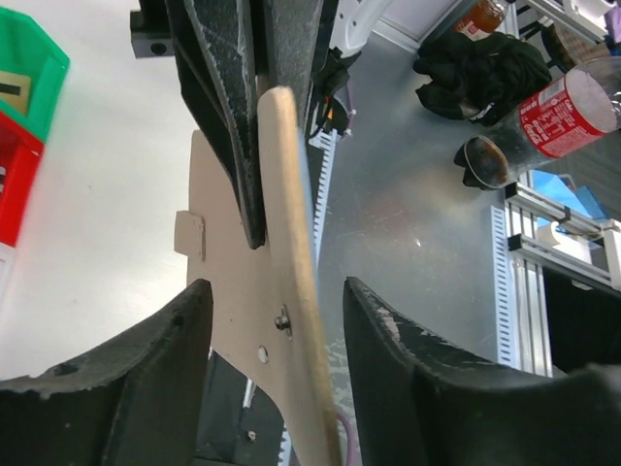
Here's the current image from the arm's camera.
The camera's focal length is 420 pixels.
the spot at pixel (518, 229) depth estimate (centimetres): 81.9
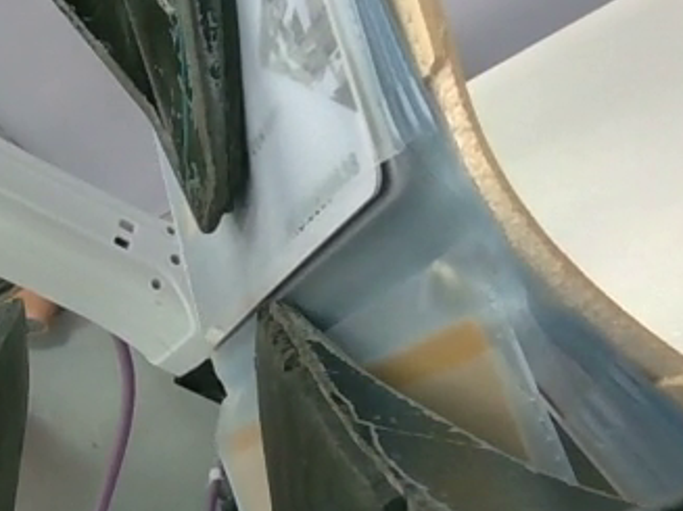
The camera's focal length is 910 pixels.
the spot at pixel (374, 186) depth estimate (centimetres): 11.3
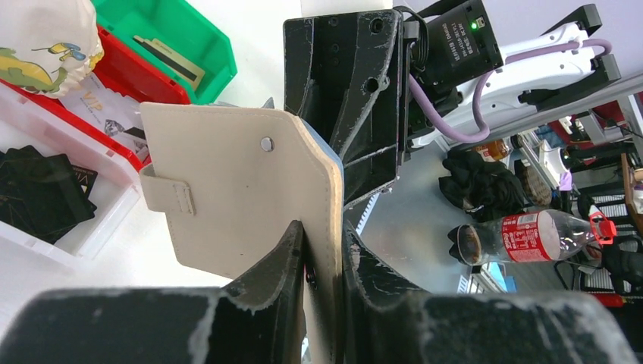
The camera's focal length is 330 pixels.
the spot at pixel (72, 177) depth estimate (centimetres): 38.5
